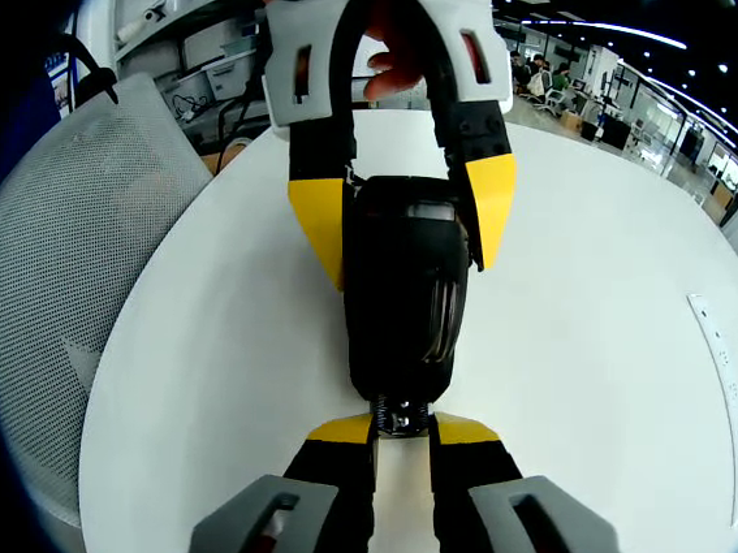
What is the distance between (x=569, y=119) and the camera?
2.823 m

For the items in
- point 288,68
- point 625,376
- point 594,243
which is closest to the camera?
point 288,68

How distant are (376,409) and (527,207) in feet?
0.767

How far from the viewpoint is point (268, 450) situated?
0.111 metres

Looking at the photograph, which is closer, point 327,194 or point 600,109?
point 327,194

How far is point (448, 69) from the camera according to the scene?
80 mm

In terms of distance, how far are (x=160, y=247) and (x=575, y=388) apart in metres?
0.360

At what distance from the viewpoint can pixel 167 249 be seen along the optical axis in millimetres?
219

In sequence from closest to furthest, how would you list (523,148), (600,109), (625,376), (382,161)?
(625,376), (382,161), (523,148), (600,109)

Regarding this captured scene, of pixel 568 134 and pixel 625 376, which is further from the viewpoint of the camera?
pixel 568 134

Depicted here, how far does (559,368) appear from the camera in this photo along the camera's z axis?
0.420ft

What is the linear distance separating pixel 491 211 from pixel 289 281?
0.135 meters

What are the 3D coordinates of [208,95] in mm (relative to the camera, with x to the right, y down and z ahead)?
(-867, -946, 1039)

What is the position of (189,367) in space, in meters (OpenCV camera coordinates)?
(-0.115, 0.055, 0.141)

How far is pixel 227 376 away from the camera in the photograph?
13.8 centimetres

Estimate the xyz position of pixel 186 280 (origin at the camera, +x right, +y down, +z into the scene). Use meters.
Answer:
(-0.148, 0.002, 0.189)

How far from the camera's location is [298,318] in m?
0.163

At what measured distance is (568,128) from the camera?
292.2 centimetres

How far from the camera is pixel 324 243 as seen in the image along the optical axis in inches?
4.21

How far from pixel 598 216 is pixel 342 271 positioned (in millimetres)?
302

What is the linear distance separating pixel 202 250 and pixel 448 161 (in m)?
0.211

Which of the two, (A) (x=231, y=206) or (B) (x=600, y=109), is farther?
(B) (x=600, y=109)

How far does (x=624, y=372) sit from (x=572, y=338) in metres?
0.051
